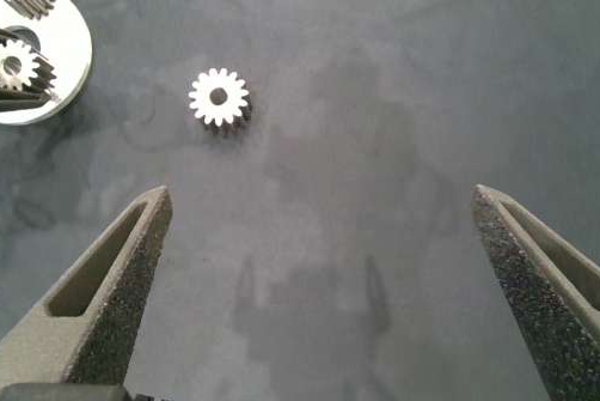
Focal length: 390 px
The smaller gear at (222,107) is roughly 5.6 cm across.
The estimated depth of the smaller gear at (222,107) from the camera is 32.1 cm.
